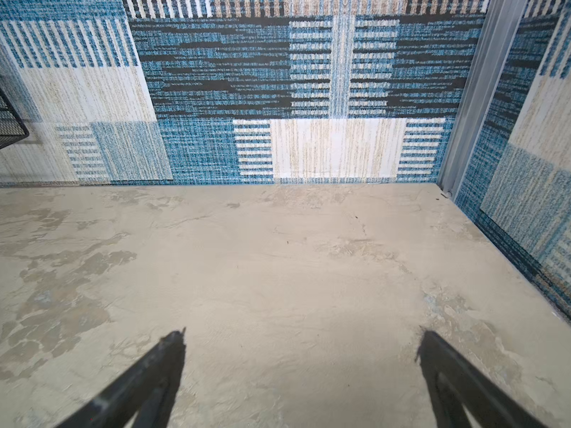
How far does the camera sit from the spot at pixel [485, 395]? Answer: Its depth is about 6.1 centimeters.
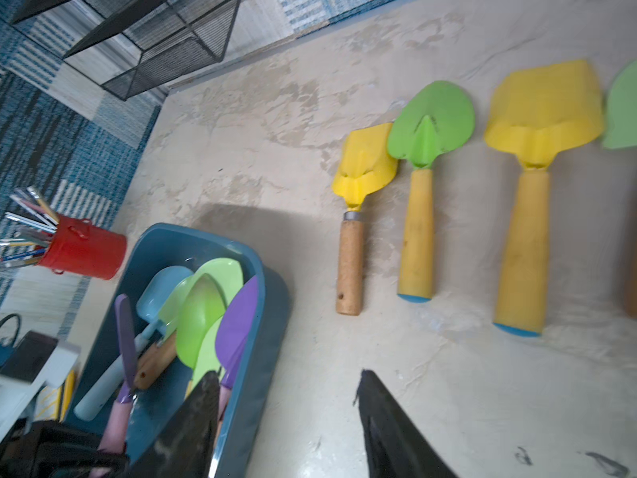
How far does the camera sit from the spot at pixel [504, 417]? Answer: Its depth is about 19.0 centimeters.
